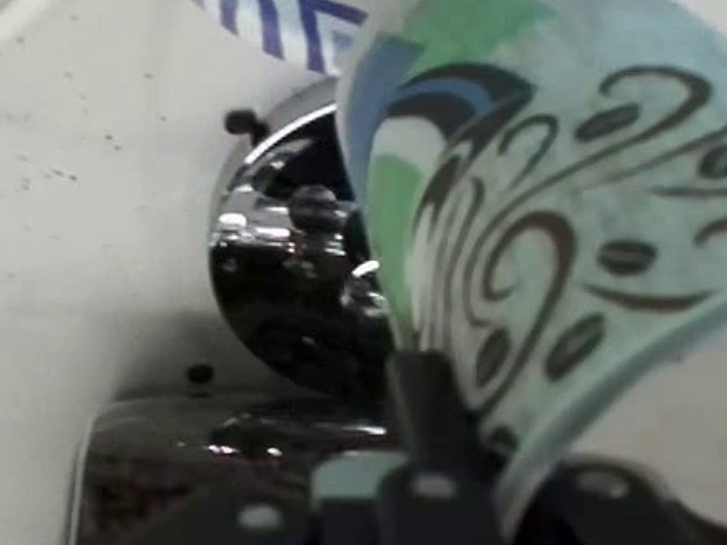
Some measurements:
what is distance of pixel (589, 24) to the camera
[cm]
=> 17.9 centimetres
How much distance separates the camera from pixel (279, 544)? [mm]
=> 117 millimetres
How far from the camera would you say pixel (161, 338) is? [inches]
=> 17.3 inches
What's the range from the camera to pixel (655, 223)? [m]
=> 0.136 metres
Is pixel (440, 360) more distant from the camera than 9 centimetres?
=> yes
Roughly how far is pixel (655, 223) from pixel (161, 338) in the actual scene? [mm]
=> 323 millimetres
